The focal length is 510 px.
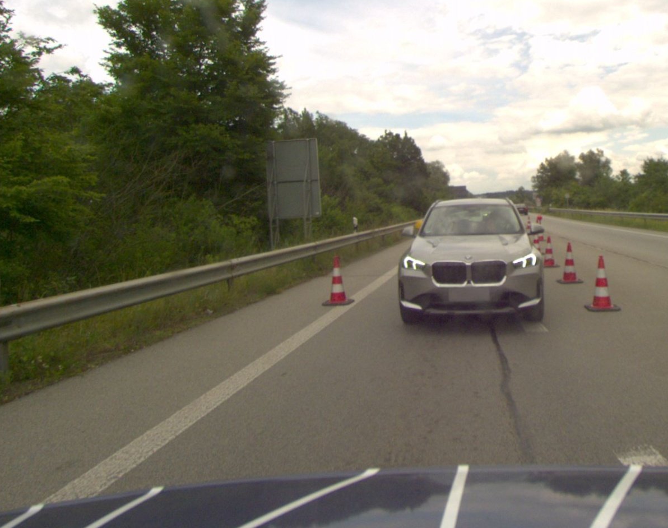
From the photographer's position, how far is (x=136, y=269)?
11.2 m

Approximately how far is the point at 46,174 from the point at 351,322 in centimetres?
508

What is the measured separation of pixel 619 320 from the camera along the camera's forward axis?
632cm

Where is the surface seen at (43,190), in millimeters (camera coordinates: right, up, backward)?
(-3645, 1033, -7925)

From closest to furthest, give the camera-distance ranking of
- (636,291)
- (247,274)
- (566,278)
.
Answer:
(636,291) → (566,278) → (247,274)

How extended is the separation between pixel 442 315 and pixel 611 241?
15.3m

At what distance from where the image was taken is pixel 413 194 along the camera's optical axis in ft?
158

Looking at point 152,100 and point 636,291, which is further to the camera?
point 152,100

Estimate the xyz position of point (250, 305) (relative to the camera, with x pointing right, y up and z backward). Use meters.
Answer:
(-1.24, -0.66, -9.42)

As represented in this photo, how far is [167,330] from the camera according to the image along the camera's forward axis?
7964 mm

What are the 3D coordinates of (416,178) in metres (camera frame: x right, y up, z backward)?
(8.45, 8.37, -49.17)

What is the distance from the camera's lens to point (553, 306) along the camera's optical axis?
763 cm

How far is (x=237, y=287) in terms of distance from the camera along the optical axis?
10313 millimetres

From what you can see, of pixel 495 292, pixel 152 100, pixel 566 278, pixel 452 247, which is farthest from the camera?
pixel 152 100

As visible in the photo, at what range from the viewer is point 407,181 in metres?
48.5

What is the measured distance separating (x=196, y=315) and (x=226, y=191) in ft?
31.5

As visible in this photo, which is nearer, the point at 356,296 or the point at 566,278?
the point at 566,278

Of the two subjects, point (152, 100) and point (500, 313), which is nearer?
point (500, 313)

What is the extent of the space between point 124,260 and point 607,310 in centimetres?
929

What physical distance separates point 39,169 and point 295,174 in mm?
8434

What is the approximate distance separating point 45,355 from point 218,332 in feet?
6.94

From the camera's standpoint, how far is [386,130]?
5001cm

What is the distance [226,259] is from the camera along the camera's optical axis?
13.3 metres
